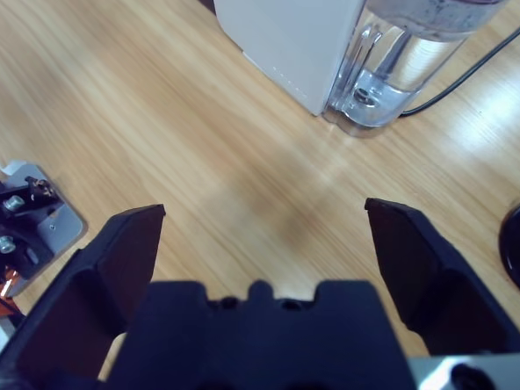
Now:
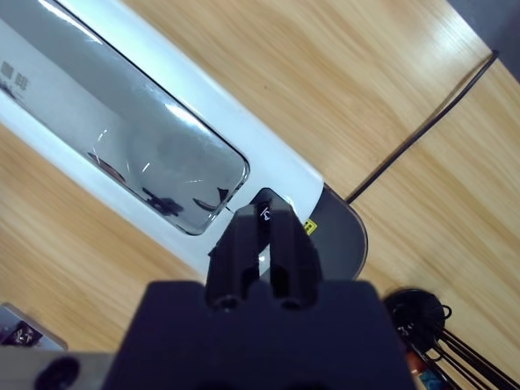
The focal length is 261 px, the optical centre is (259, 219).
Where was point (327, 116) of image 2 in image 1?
hidden
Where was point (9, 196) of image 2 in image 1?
[88, 59]
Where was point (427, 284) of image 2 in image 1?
out of view
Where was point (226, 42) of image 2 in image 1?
out of view
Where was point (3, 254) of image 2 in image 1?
[57, 112]
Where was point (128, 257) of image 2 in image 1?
[192, 127]
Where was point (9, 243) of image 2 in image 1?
[68, 102]
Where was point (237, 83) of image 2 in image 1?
out of view
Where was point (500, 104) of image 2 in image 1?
out of view
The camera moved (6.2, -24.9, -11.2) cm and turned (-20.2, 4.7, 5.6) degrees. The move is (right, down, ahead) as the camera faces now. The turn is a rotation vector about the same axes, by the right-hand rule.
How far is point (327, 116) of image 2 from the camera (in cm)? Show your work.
In image 1: hidden, so can't triangulate
Depth ≈ 34.4 cm
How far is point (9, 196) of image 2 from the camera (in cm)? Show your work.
In image 1: (88, 59)
Lens distortion: small
Without the rotation = (88, 59) rotated by (20.2, -4.7, -5.6) degrees = (-47, -104)
Parallax in y = -104 - 196 = -300 px
Pixels from centre = -104 - 219 = -323 px
Depth = (focal length * move down - pixels from centre * move ahead) / parallax = (261 * (-24.9) - (-323) * (-11.2)) / (-300) = (-6498.9 - 3617.6) / (-300) = -10116.5 / (-300) = 33.7 cm
